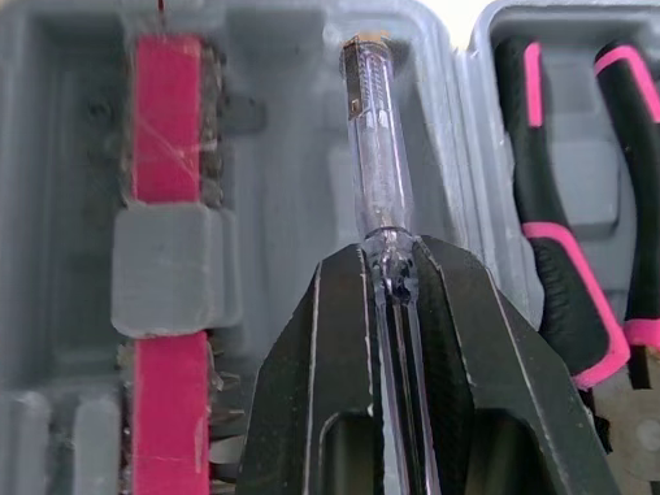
(1) Of the spot at (161, 228) and the spot at (430, 316), which has the smaller depth?
Solution: spot at (430, 316)
(2) When you look at this photo, can you tell me which of the two, the spot at (476, 404) or the spot at (307, 3), is positioned farther away from the camera that took it?
Solution: spot at (307, 3)
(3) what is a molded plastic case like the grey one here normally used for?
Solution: storing and carrying tools
(4) Please give distance of the spot at (34, 268) from the spot at (499, 367). Give it in millimetres. Number only.
Solution: 110
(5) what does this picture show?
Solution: a black gripper holds a clear-handled tool over an open grey plastic case with pink and black items in it.
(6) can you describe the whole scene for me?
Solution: a black gripper reaches in from the bottom, holding a slim see-through tool. below it is a grey molded plastic case with a pink strip on the left, held by a grey piece across its middle. on the right, a pair of black and pink handles sits in another section of the case.
(7) Work out how far the spot at (235, 241) is from the point at (168, 112). Give it in millimetres. Number only.
Solution: 36
